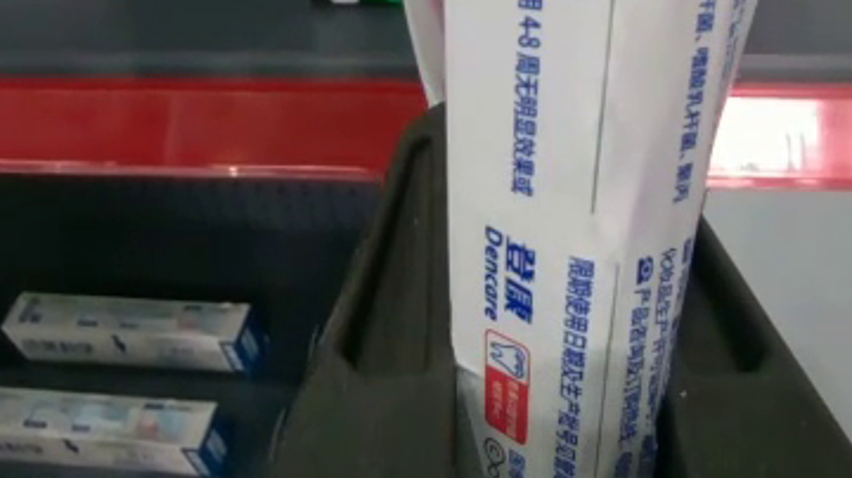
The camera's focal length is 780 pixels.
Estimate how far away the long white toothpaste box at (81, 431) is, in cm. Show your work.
Physical size ~ 5.6 cm
Opposite edges: (79, 464), (85, 393)
Apparent size = sqrt((85 - 79)**2 + (464 - 393)**2) = 71 px
Distance = focal length * physical size / apparent size = 780 * 5.6 / 71 = 61.5 cm
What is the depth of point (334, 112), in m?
0.313
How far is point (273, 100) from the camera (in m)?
0.315
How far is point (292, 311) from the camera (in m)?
0.723
